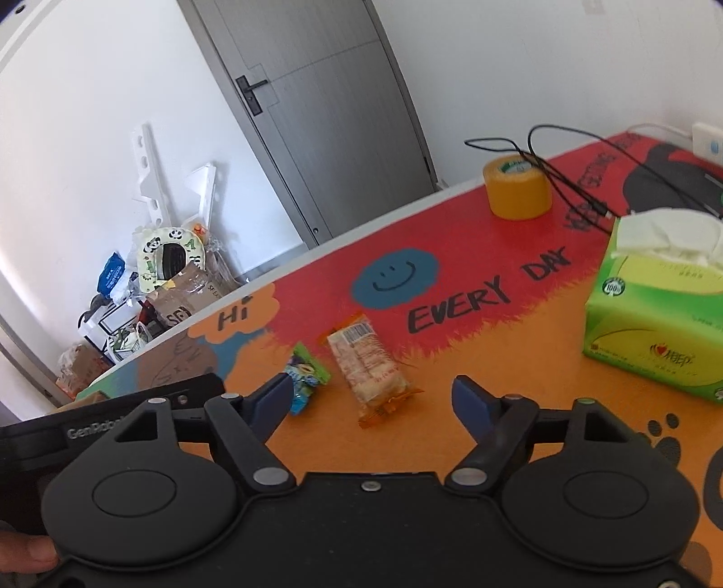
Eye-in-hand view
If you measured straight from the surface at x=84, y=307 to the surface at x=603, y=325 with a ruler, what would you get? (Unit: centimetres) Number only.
269.8
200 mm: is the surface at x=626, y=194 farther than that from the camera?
yes
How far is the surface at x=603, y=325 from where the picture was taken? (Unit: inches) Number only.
6.8
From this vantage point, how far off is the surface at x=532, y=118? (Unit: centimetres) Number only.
77.2
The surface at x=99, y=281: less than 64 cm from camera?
no
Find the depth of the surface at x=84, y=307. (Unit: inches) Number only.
69.2
